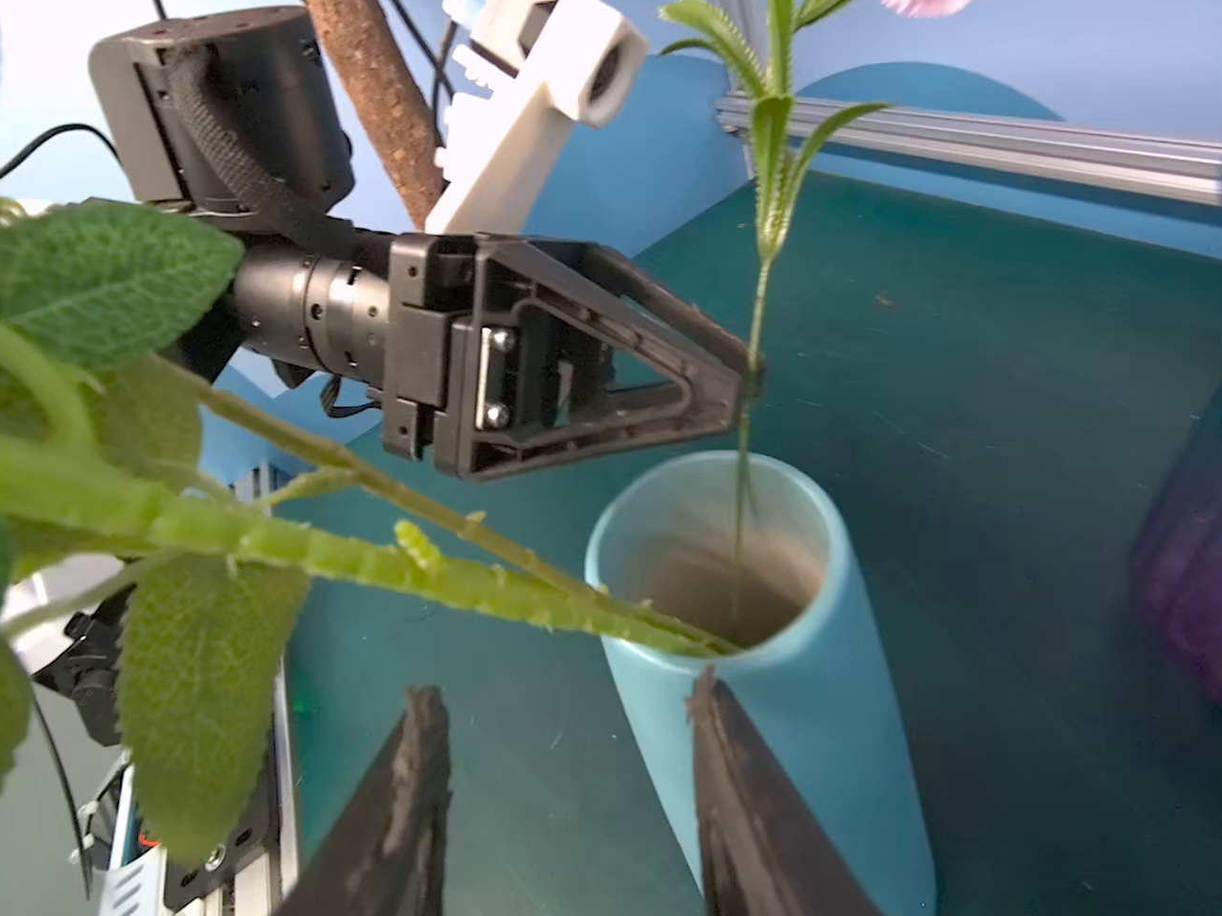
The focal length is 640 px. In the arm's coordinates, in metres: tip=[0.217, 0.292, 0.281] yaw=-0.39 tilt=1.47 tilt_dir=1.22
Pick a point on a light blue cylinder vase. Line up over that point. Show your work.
Light blue cylinder vase: at (806, 720)
Going straight down, the gripper lands: below the picture
Gap right in the picture ≈ 0.040 m
Gap up in the picture ≈ 0.040 m
Picture right, in the arm's axes = (cos(yaw), sin(yaw)) = (cos(-0.39), sin(-0.39)) = (0.925, -0.380)
Picture up, in the arm's axes = (-sin(yaw), cos(yaw)) = (0.380, 0.925)
Move = gap right × picture right + gap up × picture up = 0.040 × (0.925, -0.380) + 0.040 × (0.380, 0.925) = (0.052, 0.022) m
Goal = tip + move = (0.217, 0.292) + (0.052, 0.022) = (0.269, 0.314) m
Length of the move = √(0.052² + 0.022²) = 0.056 m
Already lined up (within 0.02 m)? 0.056 ≥ 0.02, so no
